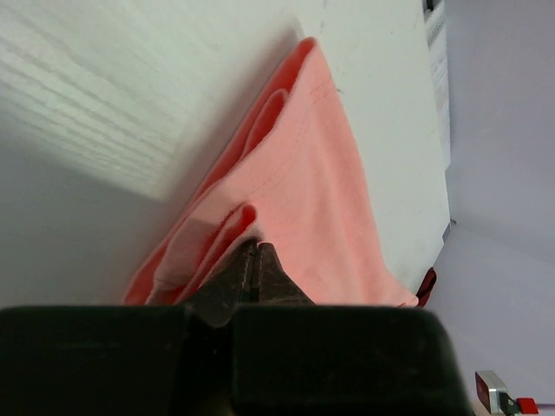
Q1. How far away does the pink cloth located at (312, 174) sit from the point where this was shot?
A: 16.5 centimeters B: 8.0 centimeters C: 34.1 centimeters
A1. A

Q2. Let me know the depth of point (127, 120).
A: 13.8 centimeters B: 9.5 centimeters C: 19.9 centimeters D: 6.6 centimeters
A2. B

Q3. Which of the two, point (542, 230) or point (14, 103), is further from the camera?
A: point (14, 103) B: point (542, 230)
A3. B

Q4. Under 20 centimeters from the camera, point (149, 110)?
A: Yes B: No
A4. A

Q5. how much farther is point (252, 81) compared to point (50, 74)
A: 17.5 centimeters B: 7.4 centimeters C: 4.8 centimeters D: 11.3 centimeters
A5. C

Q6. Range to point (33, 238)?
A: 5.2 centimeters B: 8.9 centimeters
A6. B

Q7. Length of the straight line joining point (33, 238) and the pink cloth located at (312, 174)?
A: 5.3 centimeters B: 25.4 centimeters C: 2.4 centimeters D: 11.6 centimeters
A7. D

